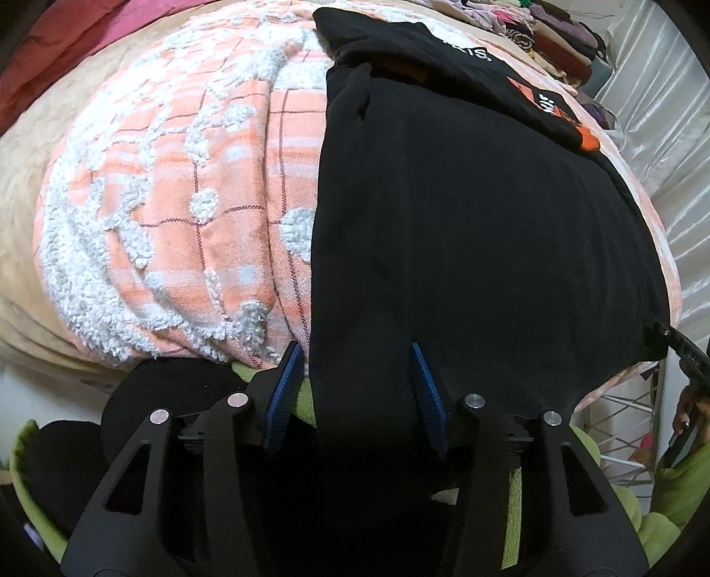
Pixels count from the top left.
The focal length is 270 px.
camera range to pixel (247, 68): 5 in.
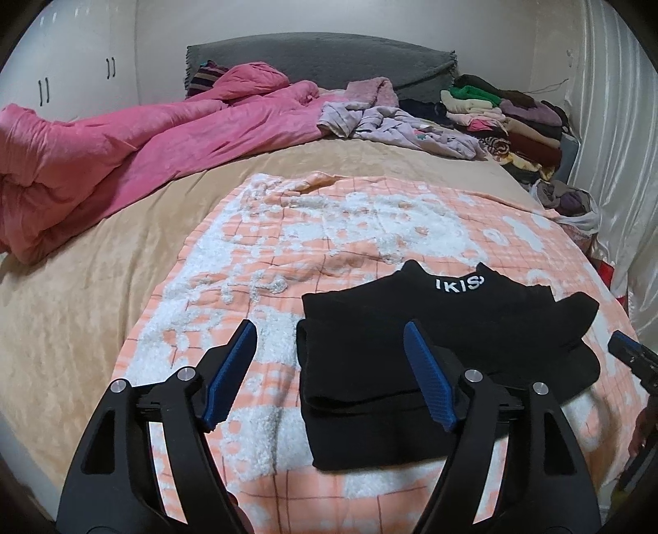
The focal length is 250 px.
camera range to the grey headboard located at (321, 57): 56 in.
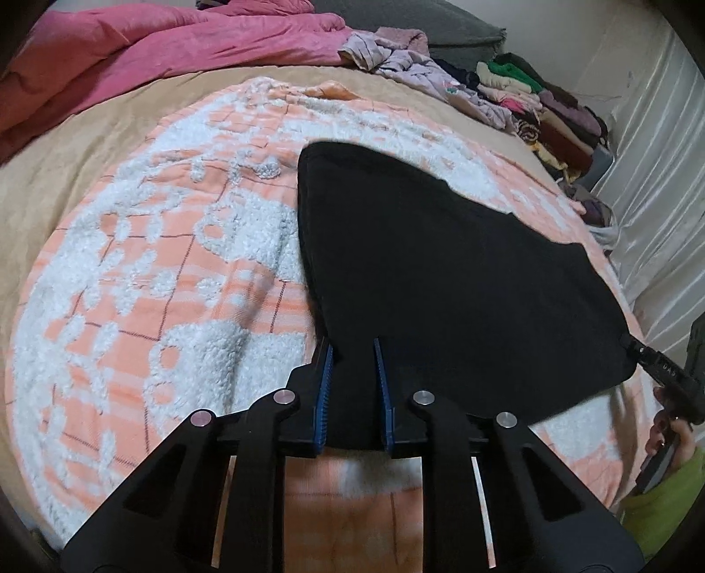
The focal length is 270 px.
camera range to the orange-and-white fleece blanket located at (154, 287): 5 in.
